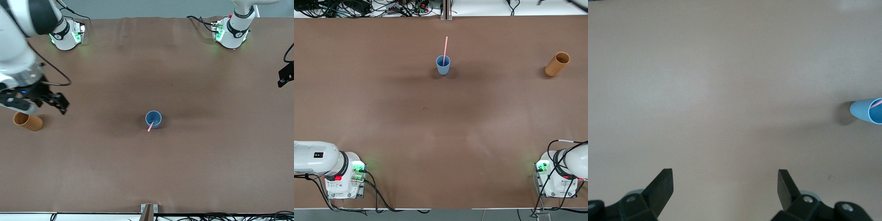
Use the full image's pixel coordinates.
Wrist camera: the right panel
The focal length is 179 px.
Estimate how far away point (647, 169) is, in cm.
62.6
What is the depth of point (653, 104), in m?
0.607
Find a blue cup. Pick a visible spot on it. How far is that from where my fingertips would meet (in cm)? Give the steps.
Where the fingertips would meet: pixel (725, 179), depth ≈ 16.4 cm
Blue cup: pixel (867, 111), depth ≈ 51.8 cm
Forward = object depth − fingertip depth = 51.8 − 16.4 = 35.4 cm
Right of the fingertips ≈ 39.7 cm
Down from the fingertips ≈ -6.5 cm
Total distance = √(forward² + right² + down²) = √(35.4² + 39.7² + (-6.5)²) = 53.6 cm
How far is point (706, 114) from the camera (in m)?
0.613
